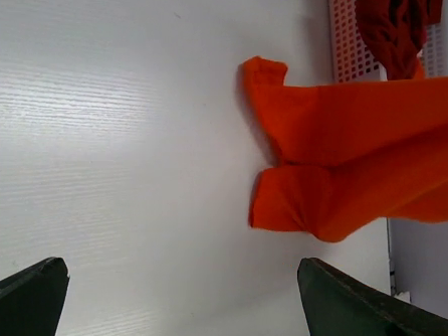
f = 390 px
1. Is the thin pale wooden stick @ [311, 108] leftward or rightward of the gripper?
Thin pale wooden stick not found.
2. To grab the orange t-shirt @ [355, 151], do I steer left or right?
Right.
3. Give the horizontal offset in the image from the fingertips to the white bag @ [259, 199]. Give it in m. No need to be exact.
Can't see any white bag.
